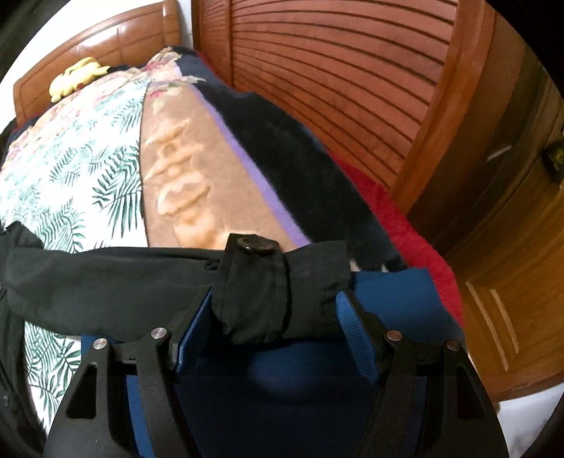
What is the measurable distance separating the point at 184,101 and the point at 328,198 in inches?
11.63

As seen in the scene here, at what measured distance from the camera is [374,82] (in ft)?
0.66

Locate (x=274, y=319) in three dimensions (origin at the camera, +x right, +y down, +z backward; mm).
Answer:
(-4, 48, -110)

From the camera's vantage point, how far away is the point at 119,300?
0.387 feet

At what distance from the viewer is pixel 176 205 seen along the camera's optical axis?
0.20 m

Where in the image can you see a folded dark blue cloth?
(282, 388)

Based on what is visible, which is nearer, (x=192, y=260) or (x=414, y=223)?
(x=192, y=260)

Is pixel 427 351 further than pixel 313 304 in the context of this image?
No

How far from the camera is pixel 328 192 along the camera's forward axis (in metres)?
0.21

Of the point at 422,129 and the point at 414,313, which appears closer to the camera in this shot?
the point at 414,313

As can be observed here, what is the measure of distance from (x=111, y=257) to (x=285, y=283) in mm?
150

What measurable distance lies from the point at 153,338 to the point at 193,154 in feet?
0.71

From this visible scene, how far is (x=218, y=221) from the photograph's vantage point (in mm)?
188

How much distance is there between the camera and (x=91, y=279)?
0.13m

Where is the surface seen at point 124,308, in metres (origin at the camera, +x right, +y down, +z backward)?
(-0.108, 0.055, -0.114)

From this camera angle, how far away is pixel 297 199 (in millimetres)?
205

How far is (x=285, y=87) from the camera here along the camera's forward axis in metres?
0.37

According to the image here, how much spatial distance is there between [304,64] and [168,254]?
1.145ft
